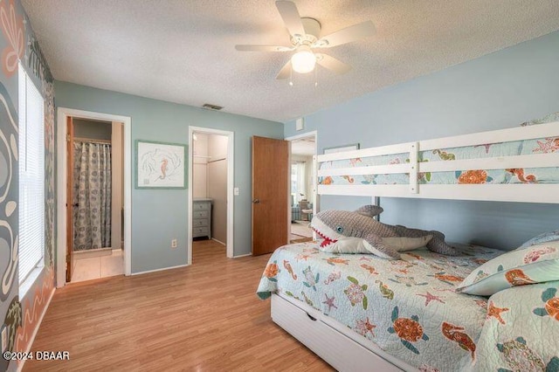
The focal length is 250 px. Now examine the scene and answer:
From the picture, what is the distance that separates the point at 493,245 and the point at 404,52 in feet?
6.16

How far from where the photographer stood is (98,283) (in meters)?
2.96

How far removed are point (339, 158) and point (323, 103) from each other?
163 centimetres

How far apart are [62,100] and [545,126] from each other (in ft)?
13.8

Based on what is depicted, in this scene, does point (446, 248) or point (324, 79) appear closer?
point (446, 248)

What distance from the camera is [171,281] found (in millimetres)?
3047

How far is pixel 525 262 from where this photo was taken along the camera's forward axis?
1.05 m

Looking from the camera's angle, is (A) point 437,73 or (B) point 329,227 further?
(A) point 437,73

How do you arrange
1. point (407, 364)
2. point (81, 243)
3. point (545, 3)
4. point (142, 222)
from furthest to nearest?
point (81, 243)
point (142, 222)
point (545, 3)
point (407, 364)

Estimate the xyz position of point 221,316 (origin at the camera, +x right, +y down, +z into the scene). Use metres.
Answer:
(-0.52, 1.18, 2.23)

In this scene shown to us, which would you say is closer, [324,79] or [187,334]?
[187,334]

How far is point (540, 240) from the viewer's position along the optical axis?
1440mm

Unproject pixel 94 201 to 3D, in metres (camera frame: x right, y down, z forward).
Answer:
(-3.10, 0.26, 4.15)

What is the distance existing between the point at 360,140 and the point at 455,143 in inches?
70.2

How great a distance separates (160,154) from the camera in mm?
3436

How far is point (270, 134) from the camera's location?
14.7 feet

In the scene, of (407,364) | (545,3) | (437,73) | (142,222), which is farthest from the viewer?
(142,222)

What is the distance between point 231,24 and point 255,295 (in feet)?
8.28

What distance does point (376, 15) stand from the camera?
5.62 ft

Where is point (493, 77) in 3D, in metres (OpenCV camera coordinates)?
(1.89, -0.96, 2.19)

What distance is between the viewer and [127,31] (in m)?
1.90

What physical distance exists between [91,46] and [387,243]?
2.94 metres

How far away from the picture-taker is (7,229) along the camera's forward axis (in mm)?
1314
